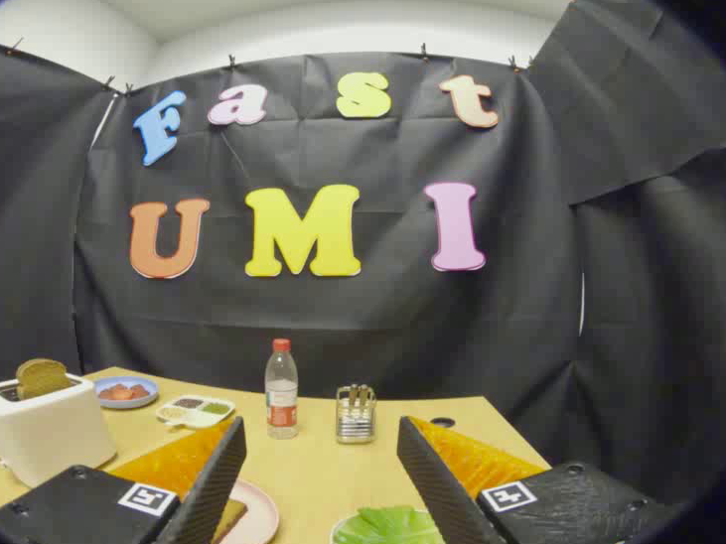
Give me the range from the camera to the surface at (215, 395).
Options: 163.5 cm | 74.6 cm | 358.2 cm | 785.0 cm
74.6 cm
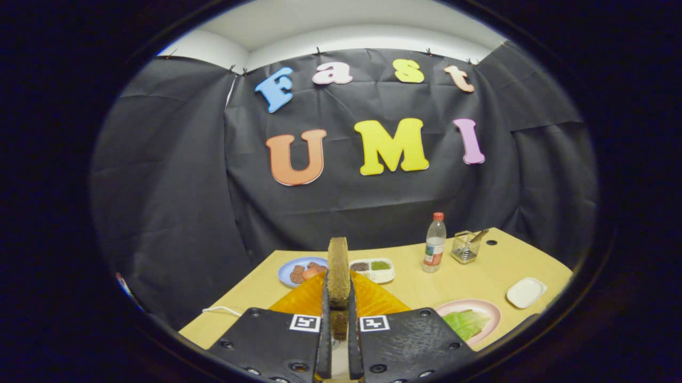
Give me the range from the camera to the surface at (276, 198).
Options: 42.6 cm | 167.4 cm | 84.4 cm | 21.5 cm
84.4 cm
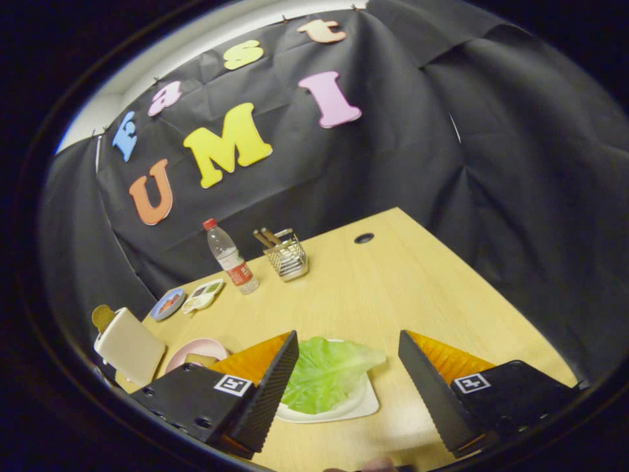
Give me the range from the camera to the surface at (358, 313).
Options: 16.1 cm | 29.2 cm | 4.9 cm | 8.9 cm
29.2 cm
